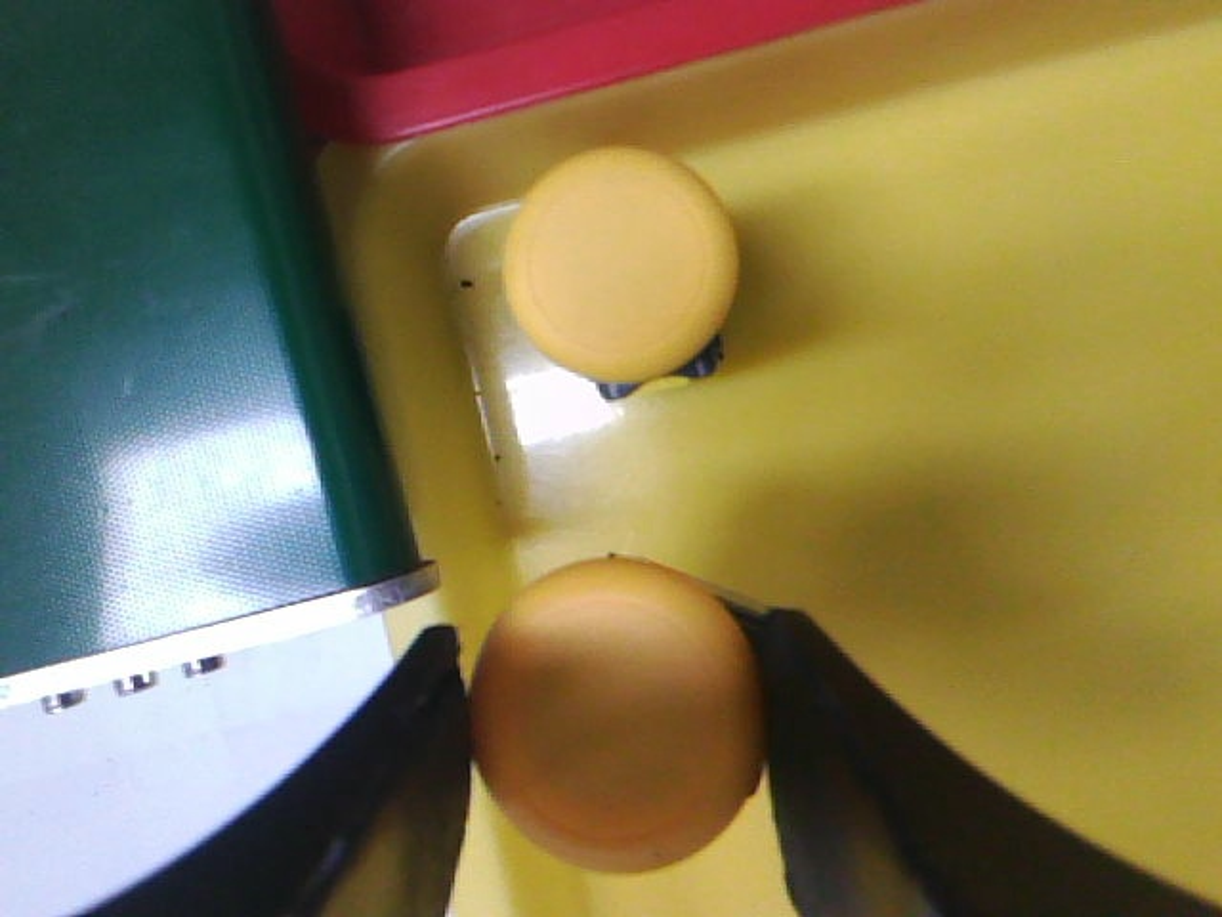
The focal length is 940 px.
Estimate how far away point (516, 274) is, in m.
0.156
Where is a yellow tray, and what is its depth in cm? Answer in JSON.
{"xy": [948, 449], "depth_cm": 22.1}
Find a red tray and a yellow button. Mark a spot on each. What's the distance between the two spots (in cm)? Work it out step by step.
Red tray: at (472, 65), depth ≈ 19.8 cm
Yellow button: at (621, 253), depth ≈ 15.2 cm
Offset in the image plane ≈ 5.7 cm
Depth offset = 19.8 - 15.2 = 4.6 cm
Total distance = sqrt(offset in the image plane^2 + depth offset^2) = sqrt(5.7^2 + 4.6^2) = 7.3 cm
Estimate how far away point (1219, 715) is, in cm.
21.8
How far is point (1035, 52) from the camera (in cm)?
21.2
